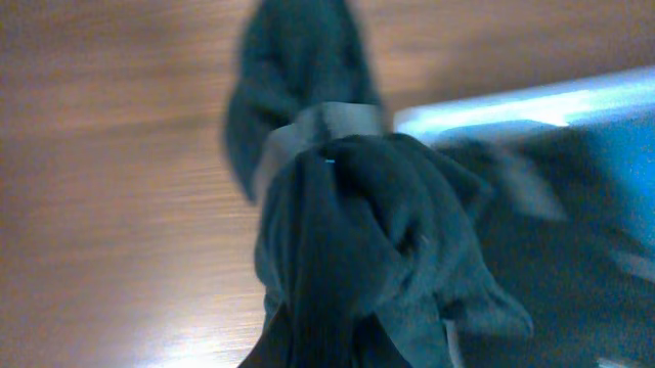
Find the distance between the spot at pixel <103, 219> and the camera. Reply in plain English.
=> The camera is 333 mm from the spot at pixel <103, 219>.
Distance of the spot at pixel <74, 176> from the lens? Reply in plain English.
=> It's roughly 333 mm from the lens.
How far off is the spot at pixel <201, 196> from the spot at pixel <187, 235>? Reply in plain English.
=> Just about 41 mm.
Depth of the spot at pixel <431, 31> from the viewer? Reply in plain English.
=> The camera is 309 mm from the spot at pixel <431, 31>.
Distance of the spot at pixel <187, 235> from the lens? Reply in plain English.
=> About 328 mm from the camera.
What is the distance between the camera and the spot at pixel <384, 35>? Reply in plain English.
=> Approximately 311 mm.
